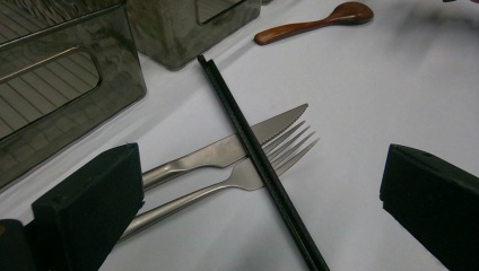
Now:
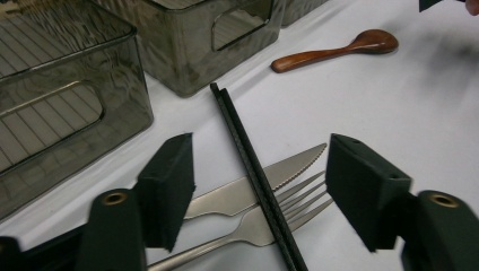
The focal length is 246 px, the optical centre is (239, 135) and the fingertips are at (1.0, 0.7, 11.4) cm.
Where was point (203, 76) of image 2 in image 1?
[190, 50]
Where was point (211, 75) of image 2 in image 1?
[198, 49]
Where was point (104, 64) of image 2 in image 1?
[98, 32]
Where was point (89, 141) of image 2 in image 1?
[88, 111]
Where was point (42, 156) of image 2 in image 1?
[42, 123]
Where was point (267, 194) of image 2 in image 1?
[255, 147]
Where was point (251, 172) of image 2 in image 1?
[240, 129]
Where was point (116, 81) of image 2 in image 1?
[111, 50]
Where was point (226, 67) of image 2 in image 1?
[212, 41]
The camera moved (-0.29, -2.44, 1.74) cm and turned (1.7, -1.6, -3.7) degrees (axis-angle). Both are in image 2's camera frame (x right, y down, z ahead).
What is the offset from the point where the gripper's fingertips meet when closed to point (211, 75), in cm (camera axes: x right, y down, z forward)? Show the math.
In image 1: (198, 49)
Lens distortion: small
Without the rotation = (198, 49) rotated by (-1.7, 1.6, 3.7) degrees = (211, 55)
Parallax in y = 55 - 75 = -20 px
Pixels from centre = 55 - 135 = -80 px
Depth = (focal length × move down - pixels from centre × move ahead) / parallax = (246 × (-2.44) - (-80) × 1.74) / (-20) = (-600.24 - (-139.2)) / (-20) = -461.04 / (-20) = 23.1 cm
Right of the camera = (x - centre x) × depth / focal length = (211 - 239) × 23.1 / 246 = -2.6 cm
Down from the camera = (y - centre y) × depth / focal length = (75 - 135) × 23.1 / 246 = -5.6 cm
From the fingertips = (right, down, depth) - fingertips = (-2.6, -5.6, 23.1) - (1.0, 0.7, 11.4) = (-3.6, -6.3, 11.7) cm
Would closing now pinch that exact spot? no
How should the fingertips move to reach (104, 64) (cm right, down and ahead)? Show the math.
In image 1: (98, 32)
Lens distortion: small
Without the rotation = (98, 32) rotated by (-1.7, 1.6, 3.7) degrees = (115, 34)
Parallax in y = 34 - 64 = -30 px
Pixels from centre = 34 - 135 = -101 px
Depth = (focal length × move down - pixels from centre × move ahead) / parallax = (246 × (-2.44) - (-101) × 1.74) / (-30) = (-600.24 - (-175.74)) / (-30) = -424.5 / (-30) = 14.2 cm
Right of the camera = (x - centre x) × depth / focal length = (104 - 239) × 14.2 / 246 = -7.8 cm
Down from the camera = (y - centre y) × depth / focal length = (64 - 135) × 14.2 / 246 = -4.1 cm
From the fingertips = (right, down, depth) - fingertips = (-7.8, -4.1, 14.2) - (1.0, 0.7, 11.4) = (-8.8, -4.8, 2.8) cm
Would closing now pinch that exact spot? no
